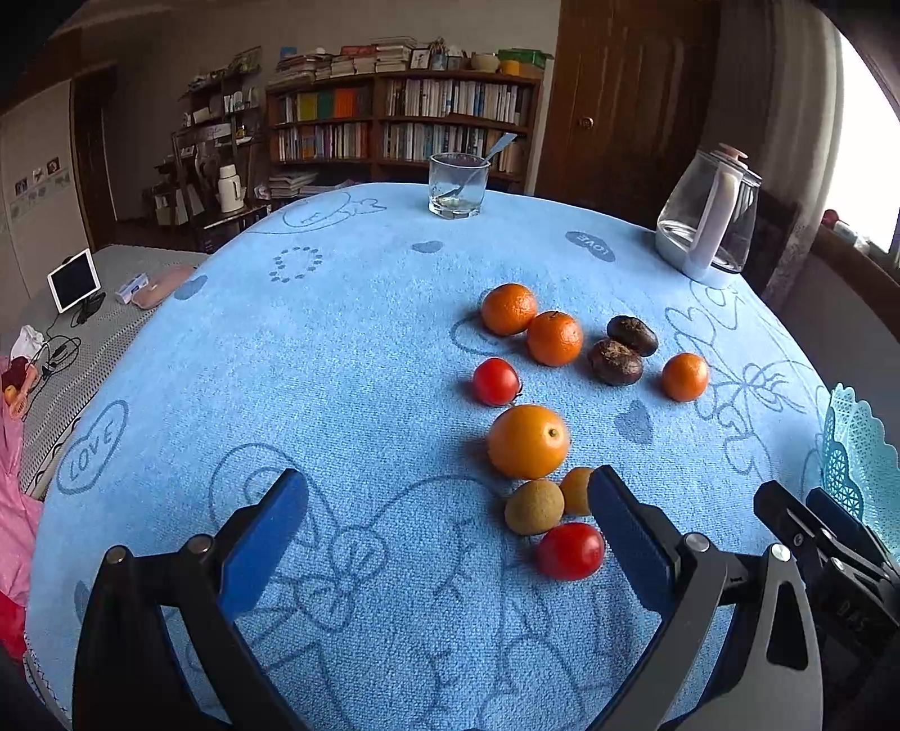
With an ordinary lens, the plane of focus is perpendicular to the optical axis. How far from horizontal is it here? ~45 degrees
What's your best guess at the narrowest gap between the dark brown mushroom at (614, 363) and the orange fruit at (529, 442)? ~8 centimeters
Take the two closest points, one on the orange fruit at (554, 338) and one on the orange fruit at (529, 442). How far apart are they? ~7 centimeters
